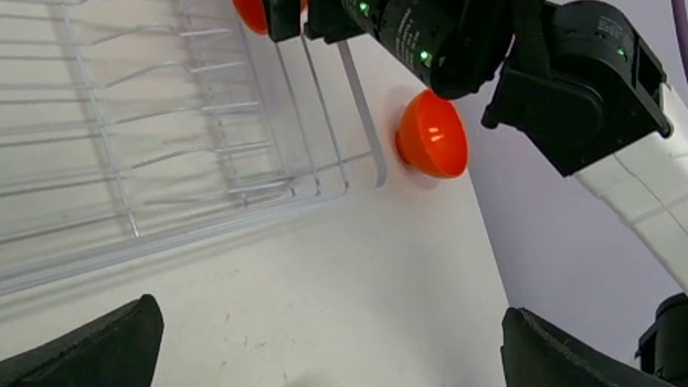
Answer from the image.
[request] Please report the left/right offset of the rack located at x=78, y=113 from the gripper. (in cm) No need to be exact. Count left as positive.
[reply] 20
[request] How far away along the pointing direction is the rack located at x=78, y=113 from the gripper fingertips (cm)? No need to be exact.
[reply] 26
